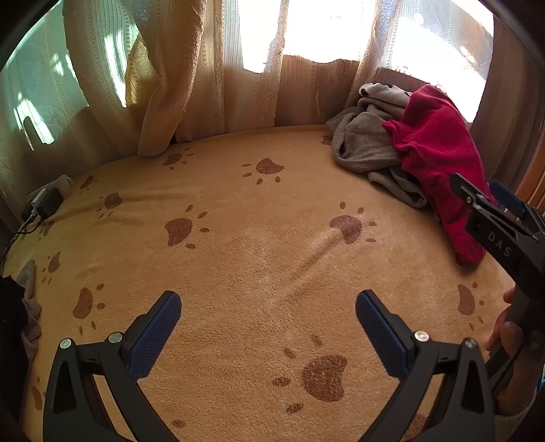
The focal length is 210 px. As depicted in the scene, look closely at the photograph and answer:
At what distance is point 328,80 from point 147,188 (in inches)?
15.02

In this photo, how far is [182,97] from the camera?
0.756 feet

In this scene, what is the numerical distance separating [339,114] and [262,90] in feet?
0.53

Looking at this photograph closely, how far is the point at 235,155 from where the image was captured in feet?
1.10

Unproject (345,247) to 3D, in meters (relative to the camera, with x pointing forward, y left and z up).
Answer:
(0.212, -0.082, -0.017)

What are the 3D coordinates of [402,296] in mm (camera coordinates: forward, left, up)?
(171, -134, -65)

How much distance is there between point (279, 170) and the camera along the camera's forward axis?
0.994 feet

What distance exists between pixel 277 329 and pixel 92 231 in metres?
0.31

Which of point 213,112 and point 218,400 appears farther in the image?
point 213,112

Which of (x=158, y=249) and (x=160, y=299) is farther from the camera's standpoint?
(x=158, y=249)

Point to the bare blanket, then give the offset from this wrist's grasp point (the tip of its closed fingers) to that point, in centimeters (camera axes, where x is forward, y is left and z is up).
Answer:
(238, 245), offset (8.7, 3.0, 2.1)

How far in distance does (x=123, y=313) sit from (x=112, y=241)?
11.1 cm

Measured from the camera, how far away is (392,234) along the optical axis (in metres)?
0.22

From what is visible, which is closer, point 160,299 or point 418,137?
point 160,299

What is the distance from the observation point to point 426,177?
0.673ft

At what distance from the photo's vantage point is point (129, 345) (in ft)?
0.19

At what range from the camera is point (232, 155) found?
335 mm

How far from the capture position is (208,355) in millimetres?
147
